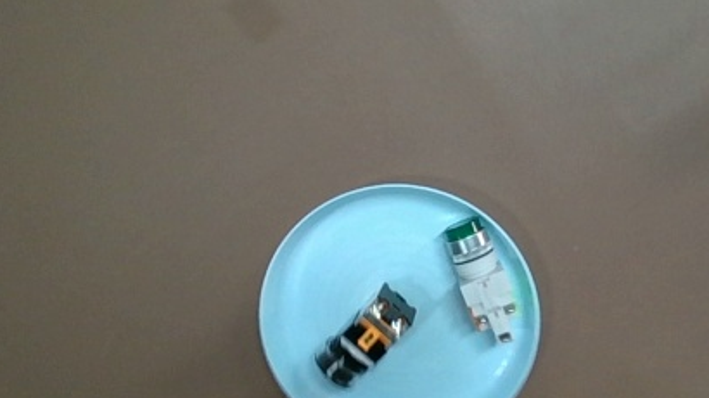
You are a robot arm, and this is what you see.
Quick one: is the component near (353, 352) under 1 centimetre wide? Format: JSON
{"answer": false}
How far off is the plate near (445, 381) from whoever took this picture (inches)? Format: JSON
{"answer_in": 18.4}
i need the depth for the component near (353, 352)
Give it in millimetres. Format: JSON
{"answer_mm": 428}
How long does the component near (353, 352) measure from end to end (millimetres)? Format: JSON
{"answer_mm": 70}
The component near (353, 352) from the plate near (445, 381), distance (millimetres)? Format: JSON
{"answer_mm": 75}
